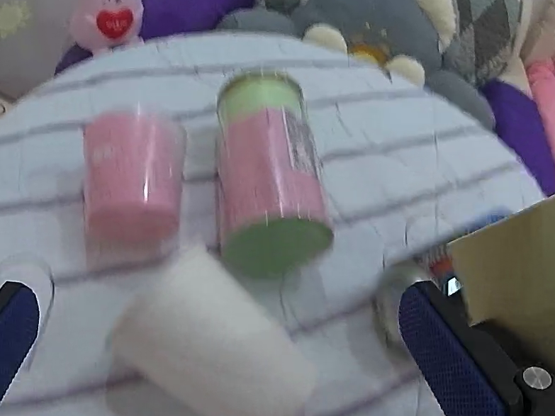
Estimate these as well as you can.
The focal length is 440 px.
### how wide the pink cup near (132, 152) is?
5.8 centimetres

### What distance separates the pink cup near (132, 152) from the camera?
25.0 centimetres

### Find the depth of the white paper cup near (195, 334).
17.4 centimetres

